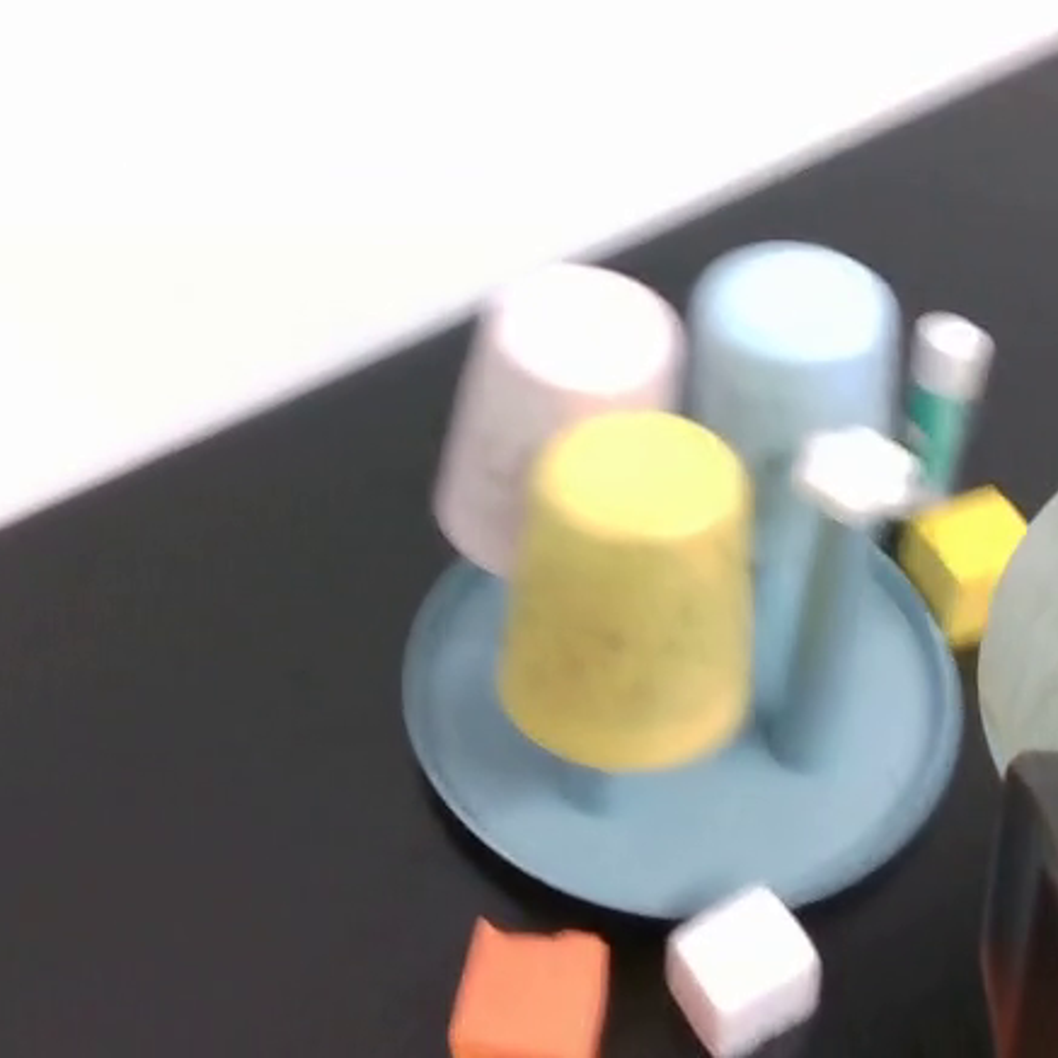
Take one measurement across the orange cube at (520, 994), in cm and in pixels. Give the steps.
Real size ≈ 3.9 cm
Edges: (461, 987), (603, 1005)
Size in the image = √((603 − 461)² + (1005 − 987)²) = 143 px
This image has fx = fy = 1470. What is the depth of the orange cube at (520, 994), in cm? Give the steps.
Distance from the camera = focal length × real size ÷ size in the image = 1470 × 3.9 ÷ 143 = 40.1 cm
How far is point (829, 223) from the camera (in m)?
0.75
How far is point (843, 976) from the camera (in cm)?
8.1
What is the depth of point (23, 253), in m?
0.54
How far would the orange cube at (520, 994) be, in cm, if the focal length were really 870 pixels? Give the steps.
Distance from the camera = focal length × real size ÷ size in the image = 870 × 3.9 ÷ 143 = 23.7 cm
